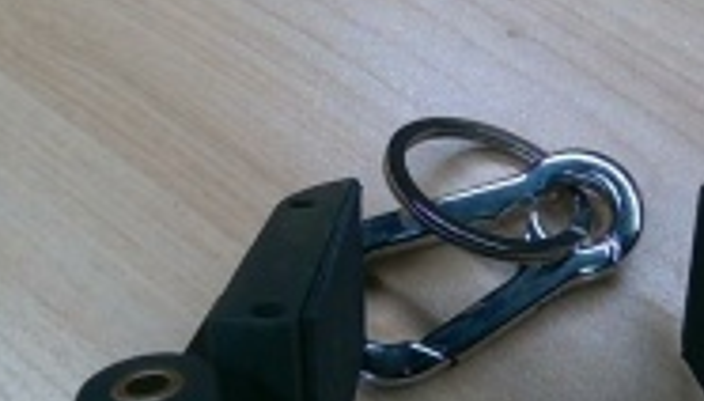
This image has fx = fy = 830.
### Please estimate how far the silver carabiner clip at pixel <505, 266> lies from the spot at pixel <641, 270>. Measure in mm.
About 19 millimeters, straight-line.

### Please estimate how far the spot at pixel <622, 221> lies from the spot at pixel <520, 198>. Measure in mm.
About 15 millimeters, straight-line.

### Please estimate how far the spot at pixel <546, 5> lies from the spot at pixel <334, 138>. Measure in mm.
About 42 millimeters, straight-line.

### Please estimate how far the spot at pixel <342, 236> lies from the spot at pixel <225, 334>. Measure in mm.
About 19 millimeters, straight-line.

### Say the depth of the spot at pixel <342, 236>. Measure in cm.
8.6 centimeters or so.

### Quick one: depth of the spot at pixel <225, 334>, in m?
Close to 0.072 meters.

